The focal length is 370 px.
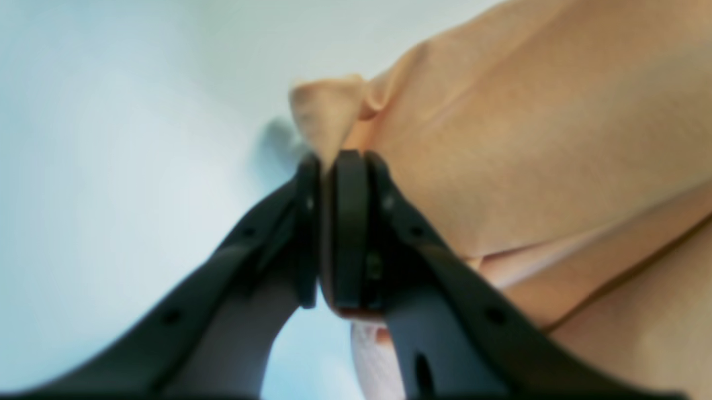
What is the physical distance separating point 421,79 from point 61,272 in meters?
0.165

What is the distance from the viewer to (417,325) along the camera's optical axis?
8.1 centimetres

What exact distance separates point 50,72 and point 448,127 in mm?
159

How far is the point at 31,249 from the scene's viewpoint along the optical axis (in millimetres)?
149

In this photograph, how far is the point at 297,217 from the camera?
90 millimetres

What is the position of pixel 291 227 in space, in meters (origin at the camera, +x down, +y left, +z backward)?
(0.007, 0.016, -0.090)

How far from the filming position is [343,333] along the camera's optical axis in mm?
138

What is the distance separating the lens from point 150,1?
0.440 ft

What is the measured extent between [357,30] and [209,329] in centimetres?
10.9

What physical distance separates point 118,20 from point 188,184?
0.228 ft

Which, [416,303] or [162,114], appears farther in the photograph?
[162,114]

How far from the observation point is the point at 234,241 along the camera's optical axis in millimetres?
83

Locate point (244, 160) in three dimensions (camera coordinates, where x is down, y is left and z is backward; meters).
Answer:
(-0.015, 0.042, -0.136)

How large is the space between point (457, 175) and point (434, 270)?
0.060m

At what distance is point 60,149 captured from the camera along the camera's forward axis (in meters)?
0.143

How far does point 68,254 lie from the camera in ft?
0.483

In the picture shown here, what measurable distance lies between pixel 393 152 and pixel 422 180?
13 millimetres

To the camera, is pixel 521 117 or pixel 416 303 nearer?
pixel 416 303

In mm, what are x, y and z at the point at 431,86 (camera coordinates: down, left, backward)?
(-38, -25, -123)

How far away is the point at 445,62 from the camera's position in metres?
0.123
